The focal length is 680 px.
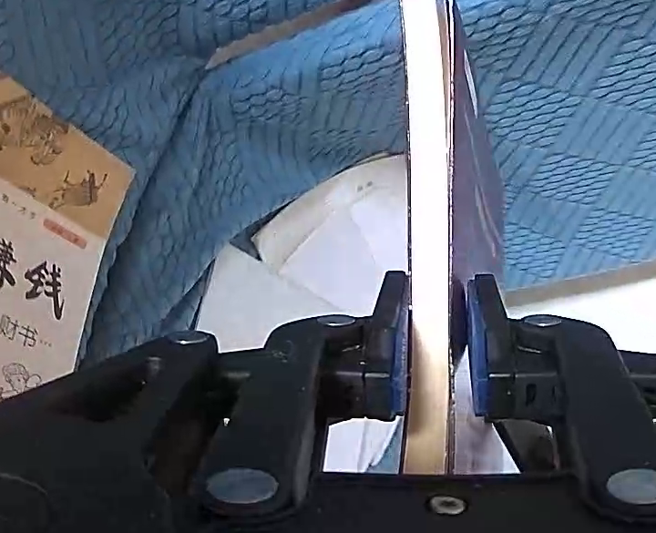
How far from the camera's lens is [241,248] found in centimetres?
49.8

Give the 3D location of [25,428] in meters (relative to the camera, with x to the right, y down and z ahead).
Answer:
(-0.036, 0.020, 0.075)

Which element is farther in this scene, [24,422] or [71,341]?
[71,341]

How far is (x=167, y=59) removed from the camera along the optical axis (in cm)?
43.6

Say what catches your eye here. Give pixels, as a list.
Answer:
- thin blue-covered book (439, 169)

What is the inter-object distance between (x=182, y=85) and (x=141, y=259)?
0.398 ft

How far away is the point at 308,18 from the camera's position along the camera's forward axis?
42.6 centimetres

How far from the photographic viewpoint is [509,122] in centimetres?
45.3

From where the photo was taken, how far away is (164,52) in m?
0.439

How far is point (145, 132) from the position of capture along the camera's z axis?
422 mm

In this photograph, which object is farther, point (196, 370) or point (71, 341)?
point (71, 341)

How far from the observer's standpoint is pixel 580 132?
450mm

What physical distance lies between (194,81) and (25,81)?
13.5cm

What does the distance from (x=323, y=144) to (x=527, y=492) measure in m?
0.477

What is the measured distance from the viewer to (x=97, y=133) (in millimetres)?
389

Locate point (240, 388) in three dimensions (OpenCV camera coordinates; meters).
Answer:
(-0.012, 0.017, 0.095)

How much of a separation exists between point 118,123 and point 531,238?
362 mm

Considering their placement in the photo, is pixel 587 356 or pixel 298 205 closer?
pixel 587 356
